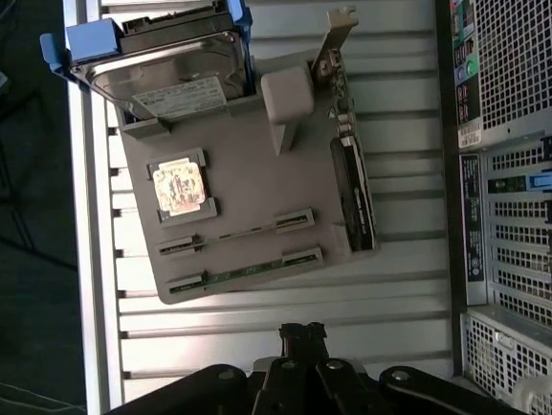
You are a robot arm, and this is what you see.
> The blue caddy at (93, 39) is how far from the camera in centimeters? No need to be exact.
around 21 centimetres
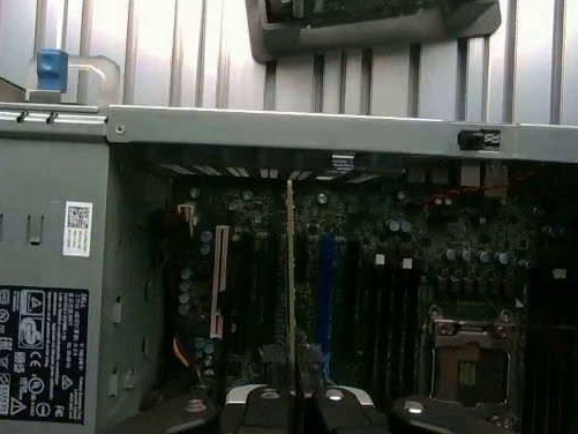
> The open computer case at (355, 129) is how far from the camera in centimeters? No need to be exact.
around 21 centimetres
